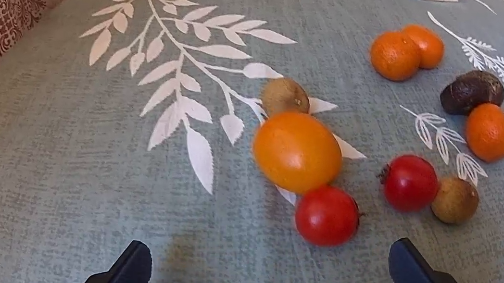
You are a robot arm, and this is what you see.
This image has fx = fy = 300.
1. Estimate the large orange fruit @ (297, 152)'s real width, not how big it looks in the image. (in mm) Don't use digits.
Forty-one millimetres.
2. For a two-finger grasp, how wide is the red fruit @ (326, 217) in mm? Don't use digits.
Twenty-seven millimetres.
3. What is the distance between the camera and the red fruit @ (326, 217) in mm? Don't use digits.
One hundred eighteen millimetres.
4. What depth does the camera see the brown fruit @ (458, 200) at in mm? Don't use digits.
One hundred twenty-six millimetres.
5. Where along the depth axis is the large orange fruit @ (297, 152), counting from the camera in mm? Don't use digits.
One hundred thirty-one millimetres.
